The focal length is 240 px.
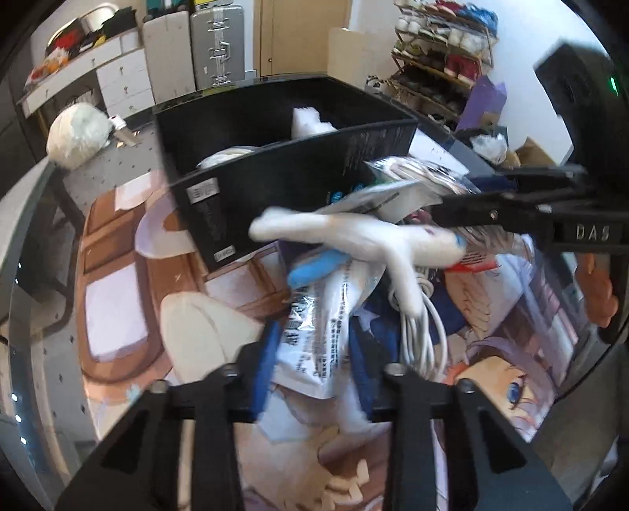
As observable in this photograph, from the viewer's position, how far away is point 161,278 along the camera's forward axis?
0.14 meters

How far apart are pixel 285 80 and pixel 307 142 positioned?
0.12m

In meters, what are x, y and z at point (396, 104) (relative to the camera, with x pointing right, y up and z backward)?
(0.153, 0.282, -0.370)

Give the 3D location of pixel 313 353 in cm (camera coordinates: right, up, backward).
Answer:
(0.0, -4.7, -10.8)

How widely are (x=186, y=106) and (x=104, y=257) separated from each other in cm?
13.8

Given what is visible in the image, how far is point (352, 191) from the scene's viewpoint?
0.17m

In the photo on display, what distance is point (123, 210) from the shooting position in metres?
0.17

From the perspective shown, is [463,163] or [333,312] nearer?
[333,312]

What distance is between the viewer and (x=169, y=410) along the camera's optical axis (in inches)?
2.12

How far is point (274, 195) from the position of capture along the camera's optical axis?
130mm

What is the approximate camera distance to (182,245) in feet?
0.51

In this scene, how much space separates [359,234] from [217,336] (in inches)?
3.72

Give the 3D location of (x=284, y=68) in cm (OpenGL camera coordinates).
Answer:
(-27.2, 172.8, -172.6)

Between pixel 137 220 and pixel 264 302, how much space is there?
13.7cm

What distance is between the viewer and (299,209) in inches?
6.00

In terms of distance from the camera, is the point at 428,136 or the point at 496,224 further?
the point at 428,136

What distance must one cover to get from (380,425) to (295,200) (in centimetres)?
13.9

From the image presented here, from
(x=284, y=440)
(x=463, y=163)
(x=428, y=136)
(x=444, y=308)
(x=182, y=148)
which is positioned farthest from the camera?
(x=428, y=136)

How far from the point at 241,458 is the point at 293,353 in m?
0.07

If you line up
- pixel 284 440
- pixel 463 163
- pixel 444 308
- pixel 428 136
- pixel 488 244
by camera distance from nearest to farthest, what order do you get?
pixel 284 440 → pixel 488 244 → pixel 444 308 → pixel 463 163 → pixel 428 136

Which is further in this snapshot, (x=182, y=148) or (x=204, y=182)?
(x=182, y=148)

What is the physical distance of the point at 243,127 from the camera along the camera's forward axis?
19.2cm

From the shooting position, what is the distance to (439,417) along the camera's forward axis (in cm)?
6.0
